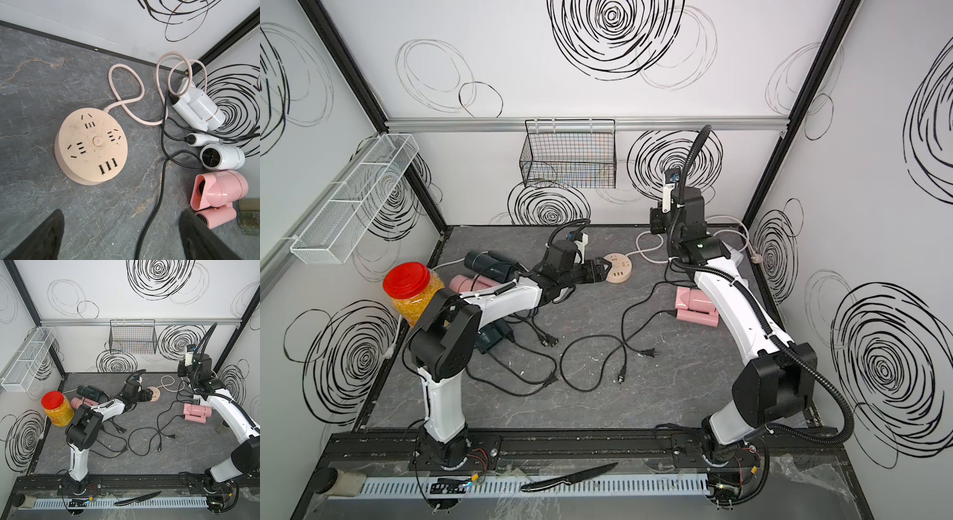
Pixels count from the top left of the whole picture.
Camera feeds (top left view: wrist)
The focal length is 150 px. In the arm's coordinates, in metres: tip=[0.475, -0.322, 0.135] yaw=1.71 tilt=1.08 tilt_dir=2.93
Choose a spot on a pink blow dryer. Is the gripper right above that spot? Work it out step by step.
Pink blow dryer: pixel (217, 189)
Where the gripper would land: (70, 216)
Offset right in the picture: about 0.271 m
Offset up in the picture: about 0.044 m
Picture right, in the arm's axes = (cos(yaw), sin(yaw)) = (cos(1.71), sin(1.71)) = (-0.139, 0.990)
Picture up, in the arm's axes = (-sin(yaw), cos(yaw)) = (-0.990, -0.139)
Move = offset right * picture right + offset up * picture up = 0.271 * (-0.139, 0.990) + 0.044 * (-0.990, -0.139) = (-0.081, 0.262) m
Target = tip + move = (0.475, -0.322) + (-0.081, 0.262) = (0.394, -0.060) m
Distance to move = sqrt((-0.081)^2 + 0.262^2) = 0.274 m
Lined up (within 0.02 m)? 0.274 >= 0.02, so no
